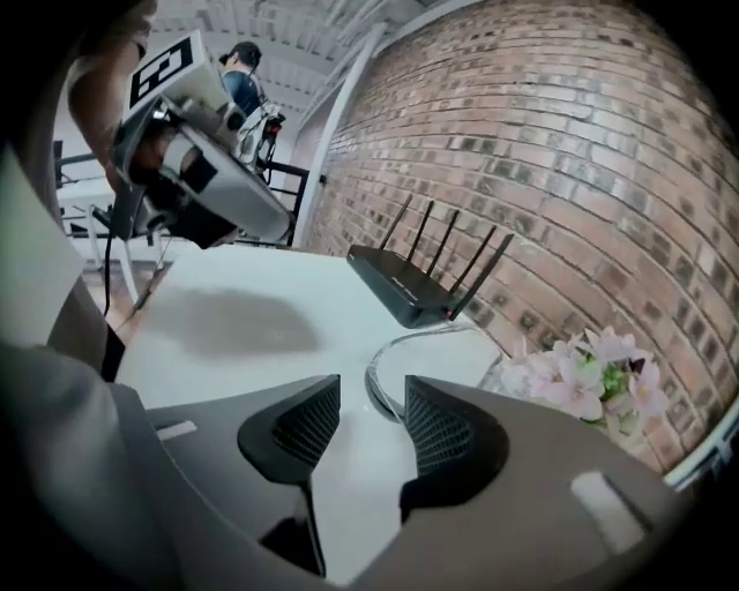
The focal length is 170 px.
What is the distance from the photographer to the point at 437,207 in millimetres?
520

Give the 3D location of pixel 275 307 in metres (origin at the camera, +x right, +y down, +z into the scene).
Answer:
(-0.129, 0.026, 0.213)

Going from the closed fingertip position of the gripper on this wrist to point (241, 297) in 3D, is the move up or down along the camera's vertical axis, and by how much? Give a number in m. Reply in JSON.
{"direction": "up", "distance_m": 0.040}

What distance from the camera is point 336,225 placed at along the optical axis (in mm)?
1148

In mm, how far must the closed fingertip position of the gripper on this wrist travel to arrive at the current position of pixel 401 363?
129

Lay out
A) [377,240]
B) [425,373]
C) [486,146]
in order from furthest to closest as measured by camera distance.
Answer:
[377,240], [486,146], [425,373]

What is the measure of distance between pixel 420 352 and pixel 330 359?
13.9 cm

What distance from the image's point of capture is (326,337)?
208 mm

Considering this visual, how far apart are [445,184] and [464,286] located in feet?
1.112

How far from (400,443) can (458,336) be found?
10.18 inches

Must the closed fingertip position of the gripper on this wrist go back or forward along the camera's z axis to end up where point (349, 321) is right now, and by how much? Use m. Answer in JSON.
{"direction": "forward", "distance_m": 0.143}

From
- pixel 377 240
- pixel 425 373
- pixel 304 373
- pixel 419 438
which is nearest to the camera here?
pixel 419 438

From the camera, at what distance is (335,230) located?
115.4 cm

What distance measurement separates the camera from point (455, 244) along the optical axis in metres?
0.471

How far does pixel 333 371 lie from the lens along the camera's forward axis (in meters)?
0.172

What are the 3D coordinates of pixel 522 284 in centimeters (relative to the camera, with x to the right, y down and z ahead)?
(34.4, -0.7, 32.4)

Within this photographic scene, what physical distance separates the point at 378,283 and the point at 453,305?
0.530 feet

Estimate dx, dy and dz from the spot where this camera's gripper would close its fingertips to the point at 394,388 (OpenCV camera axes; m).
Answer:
(0.032, 0.062, 0.074)

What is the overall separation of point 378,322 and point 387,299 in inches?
2.19

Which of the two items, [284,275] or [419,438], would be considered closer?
[419,438]

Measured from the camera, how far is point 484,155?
37.7 cm

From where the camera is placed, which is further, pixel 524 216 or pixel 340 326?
pixel 524 216

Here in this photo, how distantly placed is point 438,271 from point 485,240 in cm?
19.1

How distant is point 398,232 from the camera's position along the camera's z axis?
0.662 m

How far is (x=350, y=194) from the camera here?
100.9cm

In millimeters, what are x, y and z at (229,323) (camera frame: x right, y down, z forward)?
(-161, 41, 161)

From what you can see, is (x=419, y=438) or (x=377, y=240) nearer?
(x=419, y=438)
